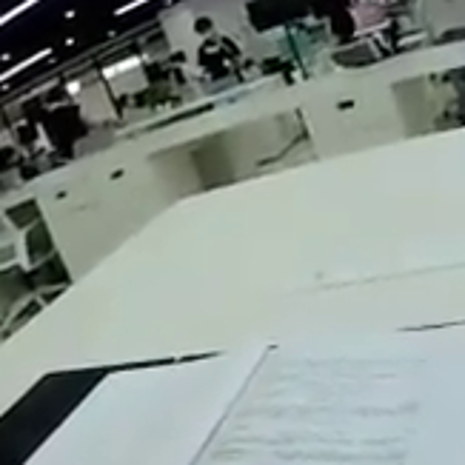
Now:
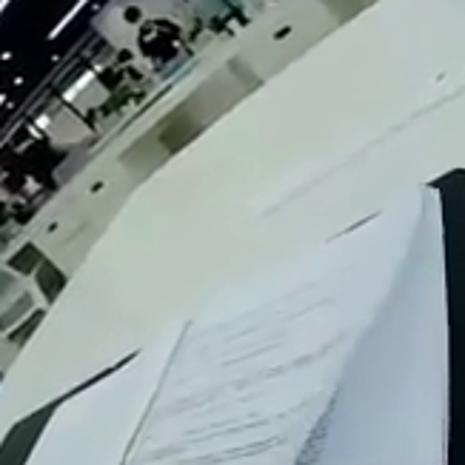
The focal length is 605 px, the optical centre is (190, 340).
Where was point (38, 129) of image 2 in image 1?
[70, 94]
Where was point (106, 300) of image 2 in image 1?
[158, 296]
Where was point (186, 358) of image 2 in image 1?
[269, 376]
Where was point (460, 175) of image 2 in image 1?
out of view
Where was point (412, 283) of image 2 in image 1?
out of view
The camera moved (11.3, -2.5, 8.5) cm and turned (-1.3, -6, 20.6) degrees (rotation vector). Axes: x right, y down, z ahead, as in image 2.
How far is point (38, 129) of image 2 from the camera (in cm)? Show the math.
Match in image 1: (70, 94)
Lens distortion: too large to triangulate
Estimated depth ≈ 512.9 cm
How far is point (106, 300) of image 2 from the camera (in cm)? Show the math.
Match in image 1: (158, 296)
Lens distortion: small
Without the rotation = (158, 296) rotated by (1.3, 6, -20.6) degrees = (204, 285)
Disparity in x = 204 - 106 = 98 px
Pixels from centre = 204 - 190 = 14 px
Depth = (focal length * move right - pixels from centre * move ahead) / disparity = (605 * 11.3 - 14 * 8.5) / 98 = (6836.5 - 119) / 98 = 6717.5 / 98 = 68.5 cm
